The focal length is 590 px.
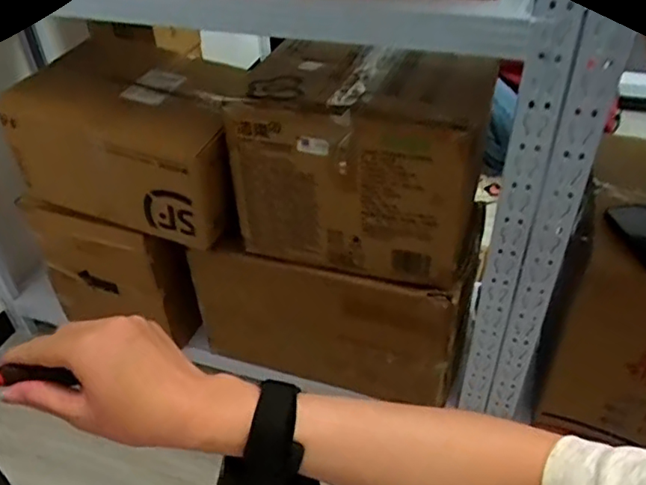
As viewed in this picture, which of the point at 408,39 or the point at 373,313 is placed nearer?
the point at 373,313

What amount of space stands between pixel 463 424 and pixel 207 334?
3.226 ft

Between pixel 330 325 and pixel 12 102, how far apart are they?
0.680 metres

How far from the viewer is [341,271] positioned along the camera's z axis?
1.024 metres

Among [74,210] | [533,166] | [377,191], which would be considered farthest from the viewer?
[74,210]

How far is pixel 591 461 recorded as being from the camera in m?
0.330

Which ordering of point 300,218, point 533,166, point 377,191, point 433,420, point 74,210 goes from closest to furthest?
1. point 433,420
2. point 533,166
3. point 377,191
4. point 300,218
5. point 74,210

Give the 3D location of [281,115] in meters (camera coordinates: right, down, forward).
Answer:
(-0.063, -0.192, 0.886)

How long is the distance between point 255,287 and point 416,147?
0.448 metres

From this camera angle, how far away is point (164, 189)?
3.199ft

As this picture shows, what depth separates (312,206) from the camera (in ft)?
3.133

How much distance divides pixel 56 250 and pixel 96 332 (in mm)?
945

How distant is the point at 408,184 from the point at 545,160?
0.643 feet

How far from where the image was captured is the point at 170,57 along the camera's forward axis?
44.52 inches

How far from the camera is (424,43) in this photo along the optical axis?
3.717 feet

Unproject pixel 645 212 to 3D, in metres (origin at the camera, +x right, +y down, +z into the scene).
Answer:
(0.531, -0.050, 0.964)

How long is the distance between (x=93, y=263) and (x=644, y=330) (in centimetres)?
101.9

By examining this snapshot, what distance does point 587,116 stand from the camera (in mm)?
695

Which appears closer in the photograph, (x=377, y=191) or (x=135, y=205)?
(x=377, y=191)

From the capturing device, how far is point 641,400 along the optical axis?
943 mm

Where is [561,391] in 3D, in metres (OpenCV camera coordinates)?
(0.428, 0.268, 1.052)

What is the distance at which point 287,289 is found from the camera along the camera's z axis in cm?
110.0

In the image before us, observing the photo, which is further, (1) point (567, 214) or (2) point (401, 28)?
(2) point (401, 28)
